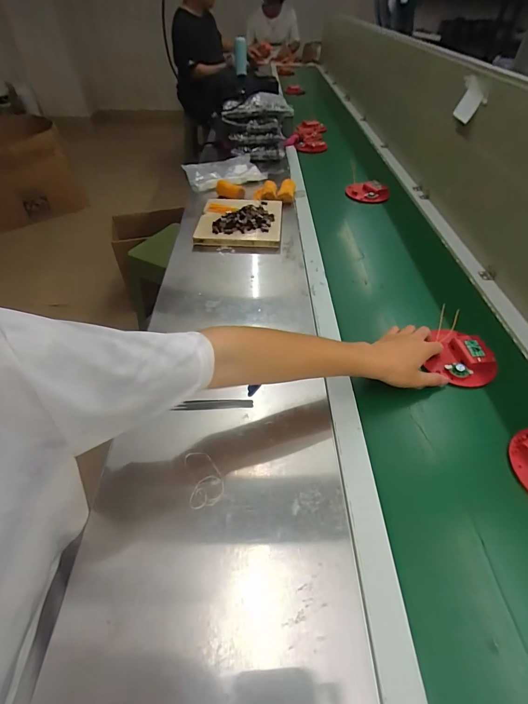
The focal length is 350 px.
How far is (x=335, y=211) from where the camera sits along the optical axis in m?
0.997

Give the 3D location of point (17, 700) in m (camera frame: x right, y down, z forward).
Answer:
(-0.231, 0.327, 0.325)

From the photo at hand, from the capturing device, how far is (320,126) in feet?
4.313

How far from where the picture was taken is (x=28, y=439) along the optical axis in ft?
0.796

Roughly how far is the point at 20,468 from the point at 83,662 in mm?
535

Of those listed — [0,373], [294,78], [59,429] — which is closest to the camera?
[0,373]

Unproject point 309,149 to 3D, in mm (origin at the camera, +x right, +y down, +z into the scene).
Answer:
(159, -702, 1199)

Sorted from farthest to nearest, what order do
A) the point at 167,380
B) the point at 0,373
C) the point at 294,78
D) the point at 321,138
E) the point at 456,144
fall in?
the point at 294,78 → the point at 321,138 → the point at 456,144 → the point at 167,380 → the point at 0,373

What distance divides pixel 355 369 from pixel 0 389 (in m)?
0.379

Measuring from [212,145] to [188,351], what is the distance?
1.217m

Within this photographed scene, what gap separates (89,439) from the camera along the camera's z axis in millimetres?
315

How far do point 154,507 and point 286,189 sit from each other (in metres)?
0.814

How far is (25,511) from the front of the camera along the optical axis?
26.0 cm

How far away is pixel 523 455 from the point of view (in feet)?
1.450

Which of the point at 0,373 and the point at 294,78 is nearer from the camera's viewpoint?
the point at 0,373

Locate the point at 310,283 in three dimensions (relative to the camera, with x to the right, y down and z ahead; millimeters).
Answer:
(95, -140, 708)

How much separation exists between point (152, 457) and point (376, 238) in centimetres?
84.1

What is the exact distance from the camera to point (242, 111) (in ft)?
3.375

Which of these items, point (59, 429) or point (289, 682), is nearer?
point (59, 429)

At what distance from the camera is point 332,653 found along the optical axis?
24.90 inches

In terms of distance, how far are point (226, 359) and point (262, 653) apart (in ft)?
1.952

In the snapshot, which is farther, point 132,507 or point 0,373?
point 132,507

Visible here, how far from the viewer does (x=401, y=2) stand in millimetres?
1856
